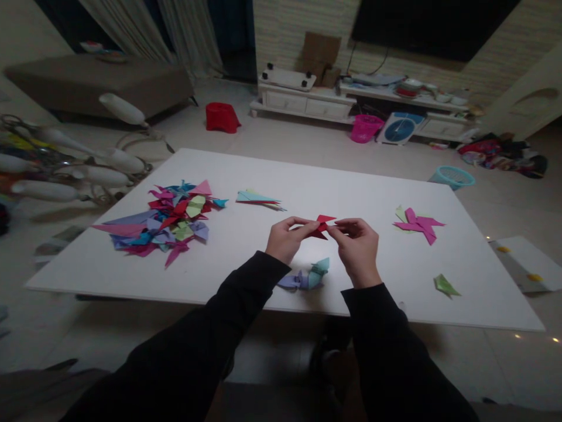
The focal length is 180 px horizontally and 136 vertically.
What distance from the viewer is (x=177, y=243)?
1.566ft

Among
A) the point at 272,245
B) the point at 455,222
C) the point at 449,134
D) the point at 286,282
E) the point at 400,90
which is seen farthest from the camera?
the point at 449,134

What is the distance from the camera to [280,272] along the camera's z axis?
30.2 centimetres

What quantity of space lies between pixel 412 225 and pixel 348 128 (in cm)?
180.7

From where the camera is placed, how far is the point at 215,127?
167.9 cm

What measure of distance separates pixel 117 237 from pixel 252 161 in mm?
485

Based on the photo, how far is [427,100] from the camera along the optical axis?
1430mm

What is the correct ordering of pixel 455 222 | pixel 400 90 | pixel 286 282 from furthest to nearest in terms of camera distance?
1. pixel 400 90
2. pixel 455 222
3. pixel 286 282

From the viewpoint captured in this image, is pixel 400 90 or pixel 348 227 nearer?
pixel 348 227

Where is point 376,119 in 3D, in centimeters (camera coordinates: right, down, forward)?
(91.7, -114.8, 166.3)

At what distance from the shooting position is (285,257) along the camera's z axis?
28.5cm

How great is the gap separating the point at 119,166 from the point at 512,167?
124.53 inches

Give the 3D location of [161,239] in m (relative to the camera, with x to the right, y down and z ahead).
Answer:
(-0.290, 0.095, 0.487)

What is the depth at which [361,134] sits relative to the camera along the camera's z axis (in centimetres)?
170.2

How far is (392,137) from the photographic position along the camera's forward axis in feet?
5.461

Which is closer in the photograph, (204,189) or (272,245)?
(272,245)

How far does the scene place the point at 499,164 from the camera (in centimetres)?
164.6

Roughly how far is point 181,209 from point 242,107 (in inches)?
76.56

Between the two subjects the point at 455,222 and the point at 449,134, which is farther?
the point at 449,134

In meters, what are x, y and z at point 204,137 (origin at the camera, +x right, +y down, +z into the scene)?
(-0.648, -0.833, 1.693)

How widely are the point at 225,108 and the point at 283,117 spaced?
56.0cm

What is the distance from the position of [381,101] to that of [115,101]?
6.135 feet

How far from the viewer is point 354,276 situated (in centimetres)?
26.5
